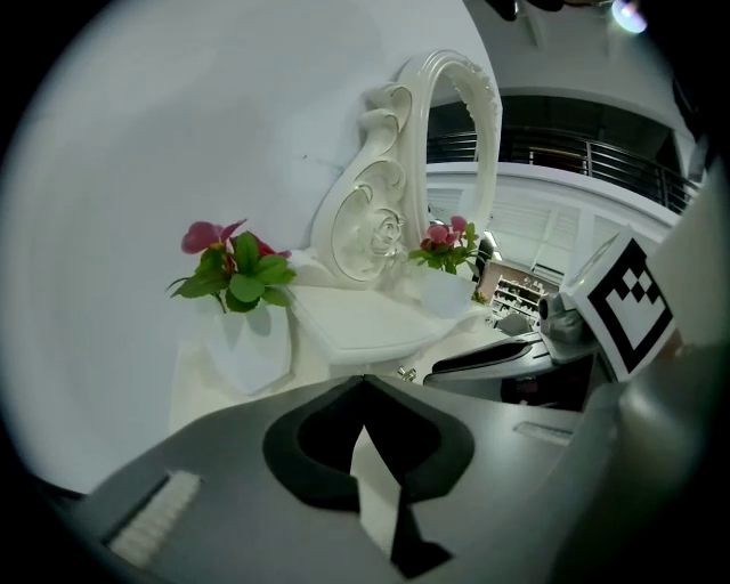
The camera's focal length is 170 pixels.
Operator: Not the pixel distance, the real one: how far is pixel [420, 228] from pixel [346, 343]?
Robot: 0.25 m
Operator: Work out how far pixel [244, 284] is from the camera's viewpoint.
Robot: 0.09 m
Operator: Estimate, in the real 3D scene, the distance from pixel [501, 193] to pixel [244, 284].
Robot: 3.49 m
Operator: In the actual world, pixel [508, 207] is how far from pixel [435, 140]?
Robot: 2.09 m
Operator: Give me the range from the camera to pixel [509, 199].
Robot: 2.17 m
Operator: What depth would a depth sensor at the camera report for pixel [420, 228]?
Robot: 0.29 m
